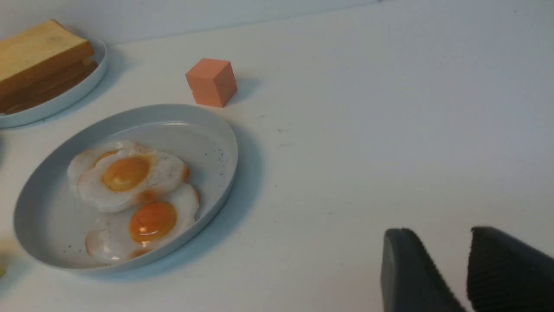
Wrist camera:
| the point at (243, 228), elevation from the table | 0.0 inches. |
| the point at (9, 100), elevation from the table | 1.0 inches. |
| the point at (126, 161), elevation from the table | 0.9 inches. |
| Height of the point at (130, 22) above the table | 1.0 inches. |
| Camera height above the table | 9.3 inches. |
